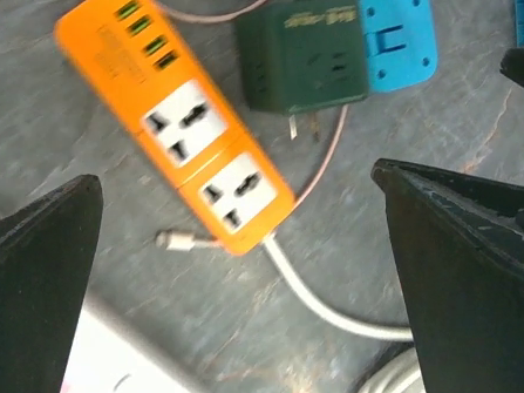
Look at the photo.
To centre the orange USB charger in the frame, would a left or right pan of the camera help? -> left
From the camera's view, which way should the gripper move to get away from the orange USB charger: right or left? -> right
